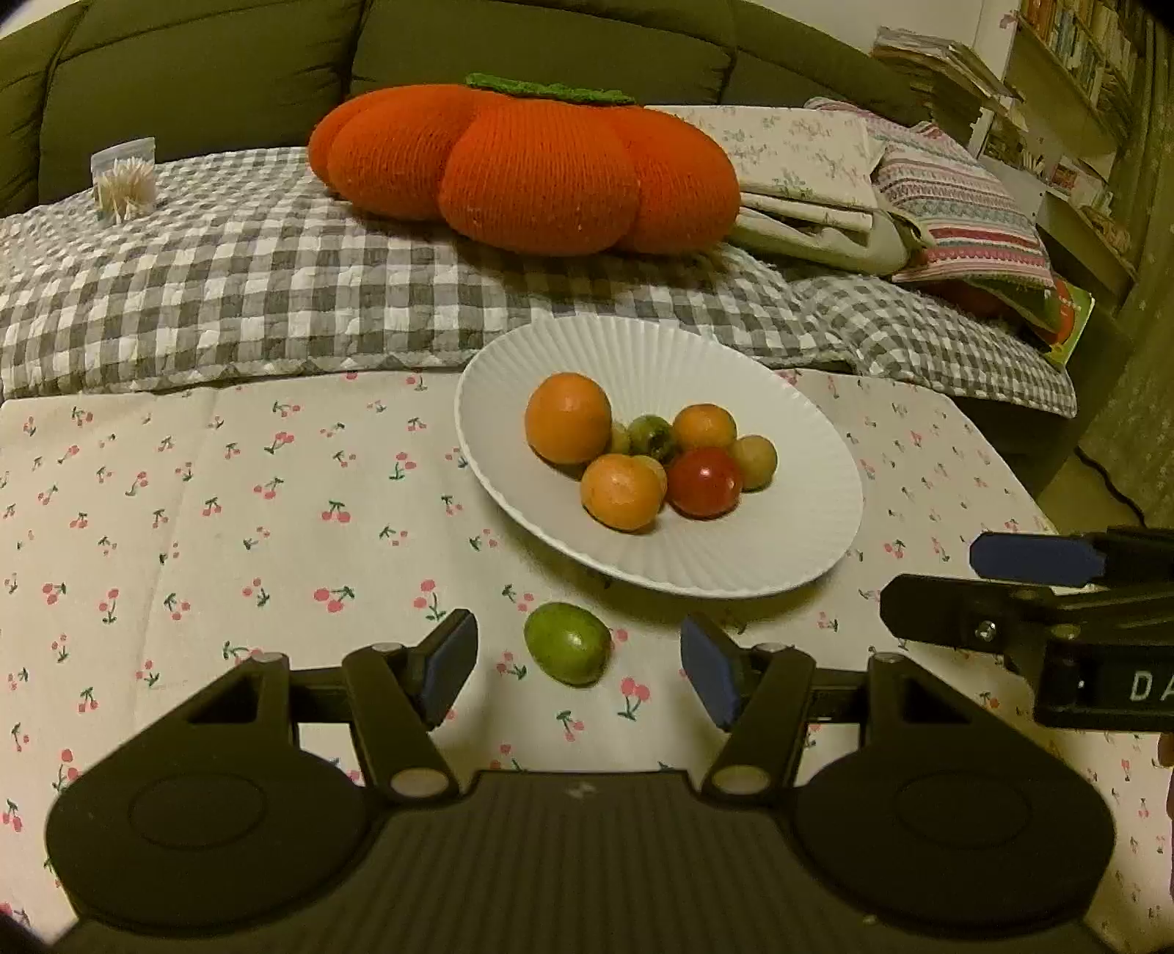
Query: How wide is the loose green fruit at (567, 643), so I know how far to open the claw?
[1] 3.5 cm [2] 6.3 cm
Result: 1
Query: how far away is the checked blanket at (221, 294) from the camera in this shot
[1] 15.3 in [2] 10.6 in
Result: 2
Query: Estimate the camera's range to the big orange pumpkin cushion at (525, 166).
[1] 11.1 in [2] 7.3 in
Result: 1
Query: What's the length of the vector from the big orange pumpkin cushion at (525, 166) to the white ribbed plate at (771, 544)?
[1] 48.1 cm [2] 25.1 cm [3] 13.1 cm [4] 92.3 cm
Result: 2
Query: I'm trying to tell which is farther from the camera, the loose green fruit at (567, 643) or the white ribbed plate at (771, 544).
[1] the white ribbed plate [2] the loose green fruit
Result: 1
